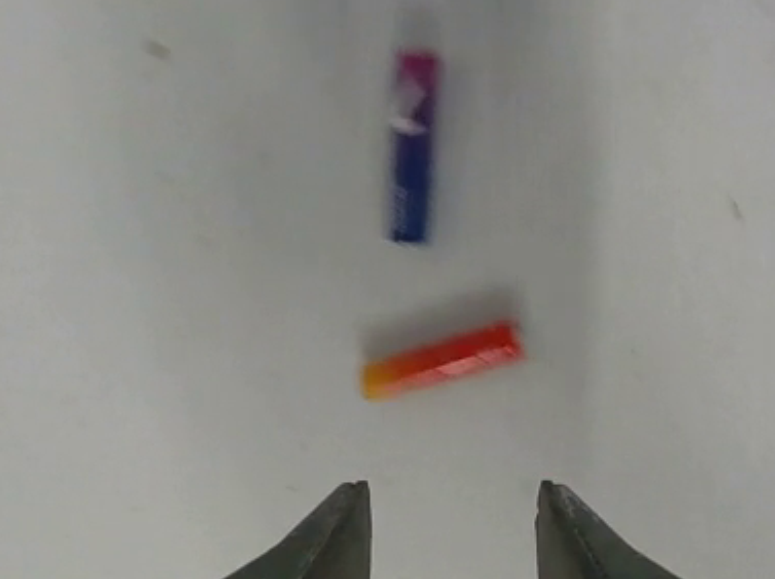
TCP approach distance the dark blue-purple battery located at (416, 66) ... 91 millimeters
fingertips to the red-orange battery located at (494, 345) ... 59 millimeters
the dark blue-purple battery located at (416, 66) left-right offset from the fingertips ... Left 8 millimeters
